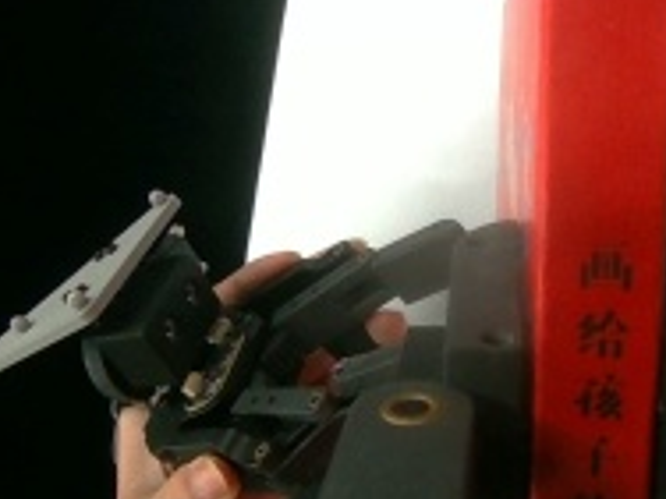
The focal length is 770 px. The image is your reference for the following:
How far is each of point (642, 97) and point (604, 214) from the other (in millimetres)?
11

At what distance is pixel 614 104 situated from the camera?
0.220 feet

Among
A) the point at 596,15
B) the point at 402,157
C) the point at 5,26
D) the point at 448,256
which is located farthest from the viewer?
the point at 5,26

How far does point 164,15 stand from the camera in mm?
1333

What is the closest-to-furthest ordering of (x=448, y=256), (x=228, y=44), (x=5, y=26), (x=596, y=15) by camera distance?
(x=596, y=15)
(x=448, y=256)
(x=5, y=26)
(x=228, y=44)

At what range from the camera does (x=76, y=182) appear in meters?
1.334

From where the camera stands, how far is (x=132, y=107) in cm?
134.3

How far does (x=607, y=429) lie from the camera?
7.6cm

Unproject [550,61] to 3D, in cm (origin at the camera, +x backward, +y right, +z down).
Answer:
(-6.7, 2.0, -1.7)

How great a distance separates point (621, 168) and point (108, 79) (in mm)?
1329

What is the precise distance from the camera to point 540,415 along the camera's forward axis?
0.250 ft

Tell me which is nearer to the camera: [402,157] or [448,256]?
[448,256]

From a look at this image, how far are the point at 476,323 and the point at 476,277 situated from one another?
13 mm

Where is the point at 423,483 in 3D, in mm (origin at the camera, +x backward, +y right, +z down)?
(-61, 7, 18)

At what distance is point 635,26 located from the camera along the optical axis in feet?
0.213

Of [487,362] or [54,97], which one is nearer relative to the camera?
[487,362]

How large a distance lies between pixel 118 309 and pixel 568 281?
23.6 centimetres

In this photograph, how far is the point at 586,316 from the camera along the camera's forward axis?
73mm

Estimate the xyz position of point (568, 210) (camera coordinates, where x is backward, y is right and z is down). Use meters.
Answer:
(-0.070, 0.022, -0.004)

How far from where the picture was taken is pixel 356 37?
460 millimetres

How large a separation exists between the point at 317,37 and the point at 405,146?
0.161 m

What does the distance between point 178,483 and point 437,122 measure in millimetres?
193

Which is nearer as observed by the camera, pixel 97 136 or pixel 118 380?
pixel 118 380
